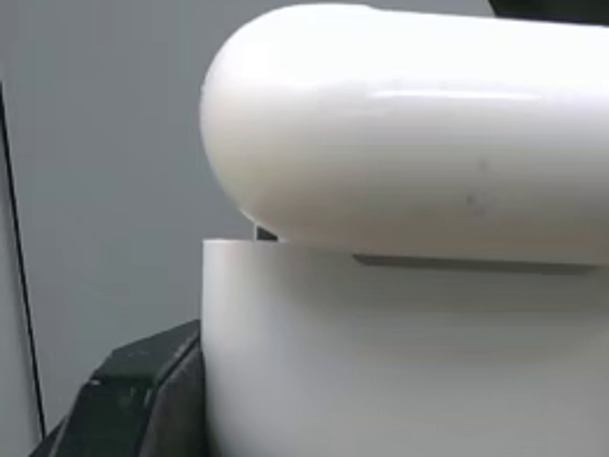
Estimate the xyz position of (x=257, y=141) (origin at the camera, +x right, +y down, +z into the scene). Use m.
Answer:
(-0.004, -0.007, 0.075)

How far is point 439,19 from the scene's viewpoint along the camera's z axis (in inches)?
3.10

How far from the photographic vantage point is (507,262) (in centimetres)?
8.6

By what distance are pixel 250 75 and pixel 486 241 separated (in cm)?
2.4

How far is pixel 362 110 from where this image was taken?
0.239 feet

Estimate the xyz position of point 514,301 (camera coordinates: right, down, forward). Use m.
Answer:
(0.020, 0.007, 0.086)

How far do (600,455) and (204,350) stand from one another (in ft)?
0.132

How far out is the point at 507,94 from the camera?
2.90 inches

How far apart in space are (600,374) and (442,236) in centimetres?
2.3

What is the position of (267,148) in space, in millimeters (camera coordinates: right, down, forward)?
(-3, -6, 75)

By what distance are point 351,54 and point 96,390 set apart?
1.40 inches

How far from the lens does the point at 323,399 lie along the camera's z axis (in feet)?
0.286

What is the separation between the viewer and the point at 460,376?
87 mm

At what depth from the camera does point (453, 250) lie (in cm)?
8.0

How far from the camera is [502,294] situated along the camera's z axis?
86 mm

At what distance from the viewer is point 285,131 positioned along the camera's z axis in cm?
7.4
